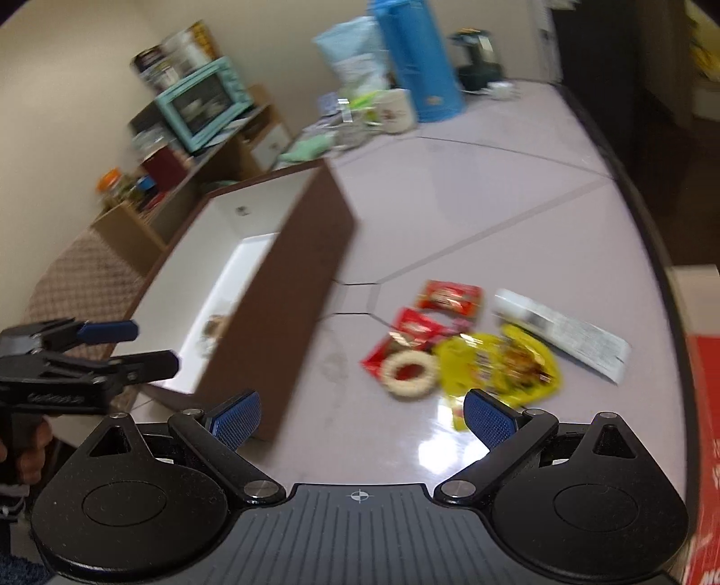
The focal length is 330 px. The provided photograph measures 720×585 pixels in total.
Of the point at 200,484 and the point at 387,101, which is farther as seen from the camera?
the point at 387,101

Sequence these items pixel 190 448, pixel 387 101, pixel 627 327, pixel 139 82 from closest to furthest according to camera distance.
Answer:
pixel 190 448 → pixel 627 327 → pixel 387 101 → pixel 139 82

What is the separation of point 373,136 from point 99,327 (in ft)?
2.210

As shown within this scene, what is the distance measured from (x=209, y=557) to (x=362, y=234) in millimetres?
469

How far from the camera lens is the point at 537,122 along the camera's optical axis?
51.5 centimetres

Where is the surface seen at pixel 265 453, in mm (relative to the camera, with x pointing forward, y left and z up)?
(325, 100, -150)

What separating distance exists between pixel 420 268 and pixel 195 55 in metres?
1.438

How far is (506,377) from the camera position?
263 millimetres

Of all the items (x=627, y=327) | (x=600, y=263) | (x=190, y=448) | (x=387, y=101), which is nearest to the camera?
(x=190, y=448)

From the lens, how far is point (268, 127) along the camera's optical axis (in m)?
1.361

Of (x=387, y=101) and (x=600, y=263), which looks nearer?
(x=600, y=263)

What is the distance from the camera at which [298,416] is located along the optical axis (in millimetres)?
339

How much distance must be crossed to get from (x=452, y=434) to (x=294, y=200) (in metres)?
0.398

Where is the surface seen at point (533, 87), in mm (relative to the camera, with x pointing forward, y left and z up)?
(621, -434, 561)

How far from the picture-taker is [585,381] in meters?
0.248

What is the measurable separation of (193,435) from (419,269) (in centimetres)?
35.5

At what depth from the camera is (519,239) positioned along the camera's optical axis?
0.370 m

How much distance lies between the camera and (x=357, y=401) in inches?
12.84

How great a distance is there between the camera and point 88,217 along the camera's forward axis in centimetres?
93.3

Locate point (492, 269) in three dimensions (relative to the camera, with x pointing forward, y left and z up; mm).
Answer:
(361, -150, 48)

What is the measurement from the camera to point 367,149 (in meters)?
0.657

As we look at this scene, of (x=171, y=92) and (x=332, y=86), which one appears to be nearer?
(x=171, y=92)

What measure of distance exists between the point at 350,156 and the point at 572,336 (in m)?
0.576
